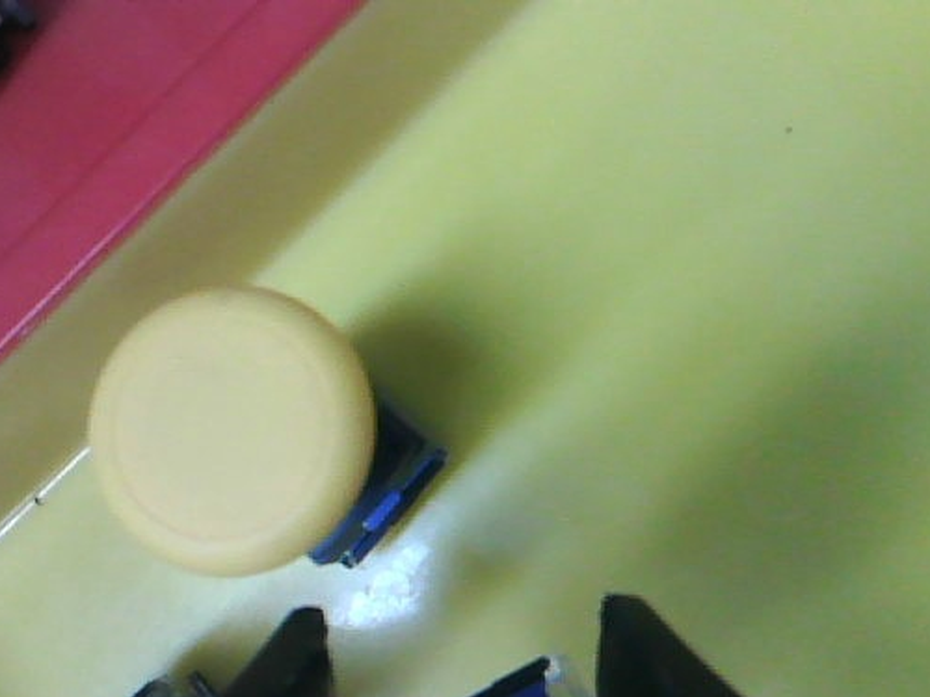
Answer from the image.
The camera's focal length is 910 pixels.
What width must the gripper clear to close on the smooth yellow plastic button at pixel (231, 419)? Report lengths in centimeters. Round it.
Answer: 4
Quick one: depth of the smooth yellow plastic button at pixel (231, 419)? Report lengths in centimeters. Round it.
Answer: 12
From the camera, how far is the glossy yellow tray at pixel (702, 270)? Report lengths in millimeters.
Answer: 194
